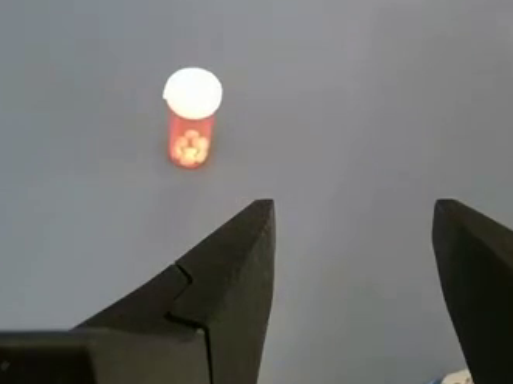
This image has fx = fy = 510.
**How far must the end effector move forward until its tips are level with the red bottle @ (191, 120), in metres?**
0.137 metres ahead.

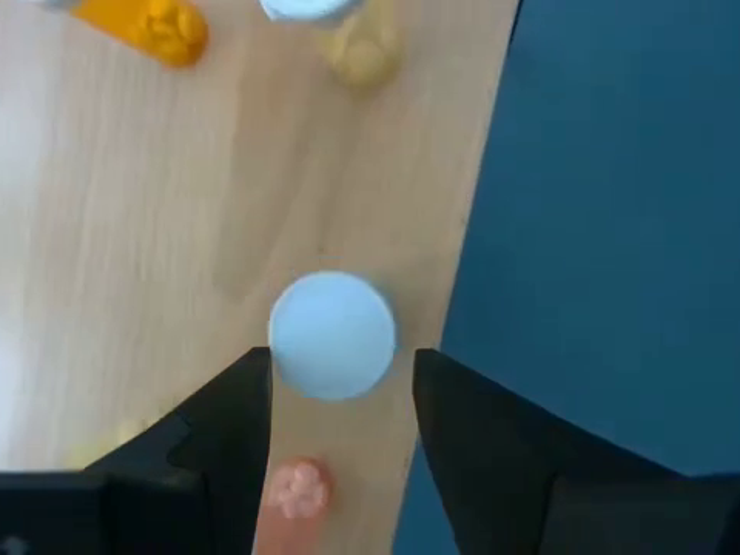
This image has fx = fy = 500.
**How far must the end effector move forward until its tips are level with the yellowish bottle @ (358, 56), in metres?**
0.061 metres ahead.

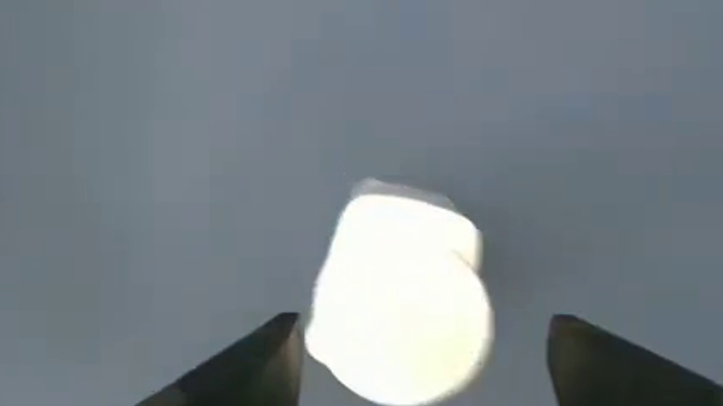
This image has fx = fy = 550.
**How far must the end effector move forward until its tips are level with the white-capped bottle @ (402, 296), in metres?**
0.012 metres ahead.

